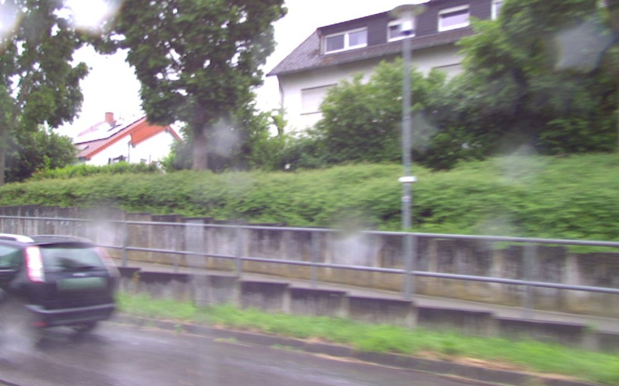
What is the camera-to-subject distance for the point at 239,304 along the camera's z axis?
8.68m

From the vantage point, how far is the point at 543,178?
988 cm

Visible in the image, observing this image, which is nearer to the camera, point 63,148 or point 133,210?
point 133,210

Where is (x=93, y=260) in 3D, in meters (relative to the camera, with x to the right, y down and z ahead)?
(-2.60, 0.78, 6.01)

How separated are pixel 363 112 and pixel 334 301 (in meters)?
9.98

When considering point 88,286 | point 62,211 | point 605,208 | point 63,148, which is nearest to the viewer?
point 88,286

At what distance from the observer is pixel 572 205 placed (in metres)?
8.91

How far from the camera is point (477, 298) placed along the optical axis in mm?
8996

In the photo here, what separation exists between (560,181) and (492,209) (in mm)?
1249

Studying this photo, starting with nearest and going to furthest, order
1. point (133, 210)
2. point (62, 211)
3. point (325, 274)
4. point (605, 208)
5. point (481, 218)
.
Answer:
point (605, 208)
point (481, 218)
point (325, 274)
point (133, 210)
point (62, 211)

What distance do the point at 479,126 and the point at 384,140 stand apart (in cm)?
265

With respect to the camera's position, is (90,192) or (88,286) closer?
(88,286)

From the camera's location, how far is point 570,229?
9101mm

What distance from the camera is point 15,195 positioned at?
16.8 meters

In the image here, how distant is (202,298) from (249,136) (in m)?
11.5

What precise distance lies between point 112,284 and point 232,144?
13.7m

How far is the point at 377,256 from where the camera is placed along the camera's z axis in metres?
9.85

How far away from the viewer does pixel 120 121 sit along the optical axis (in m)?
50.3

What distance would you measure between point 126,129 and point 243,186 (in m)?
36.5

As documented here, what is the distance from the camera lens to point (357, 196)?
35.4ft

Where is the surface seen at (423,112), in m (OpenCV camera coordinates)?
(3.31, -2.31, 16.56)

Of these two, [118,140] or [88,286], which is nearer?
[88,286]

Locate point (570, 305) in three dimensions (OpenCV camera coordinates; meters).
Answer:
(3.79, 1.63, 8.34)
